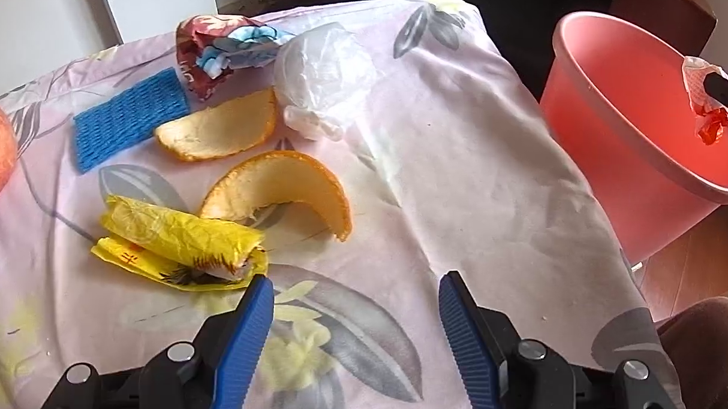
Query: The white plastic bag at <326, 74> — how wide is it in reality? Report lengths in inches.
Result: Best guess: 2.1 inches.
Query: Not the pixel distance, the real one: how far is the pink bin at <632, 101> from the yellow wrapper at <196, 242>? Report lengths in inches.
Result: Somewhere around 17.0 inches.
Query: Which is more close to camera, the yellow wrapper at <196, 242> or the pink bin?
Result: Going with the yellow wrapper.
